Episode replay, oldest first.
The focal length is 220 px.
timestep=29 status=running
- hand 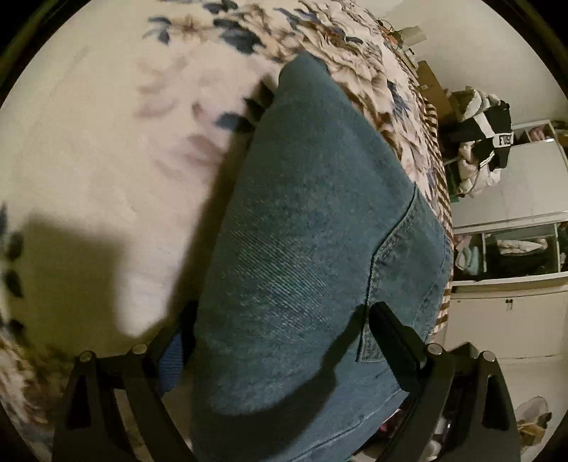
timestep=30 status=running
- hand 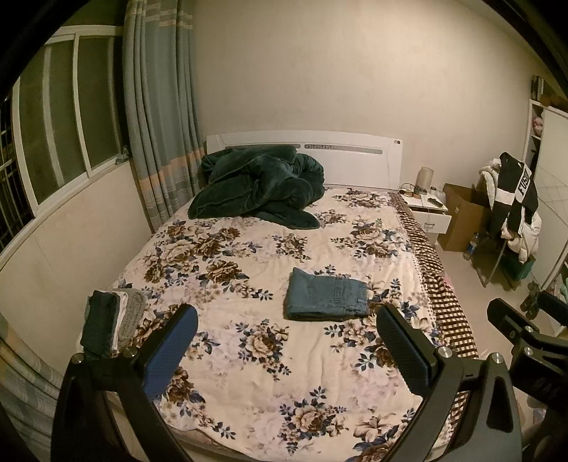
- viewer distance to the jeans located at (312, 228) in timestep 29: 90 millimeters
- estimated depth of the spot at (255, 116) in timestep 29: 124 millimeters
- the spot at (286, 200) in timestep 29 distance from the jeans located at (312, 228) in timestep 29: 16 millimeters
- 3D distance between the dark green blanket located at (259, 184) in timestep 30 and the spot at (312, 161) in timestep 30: 649 millimeters
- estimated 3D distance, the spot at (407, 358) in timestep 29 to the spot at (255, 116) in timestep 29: 156 millimeters
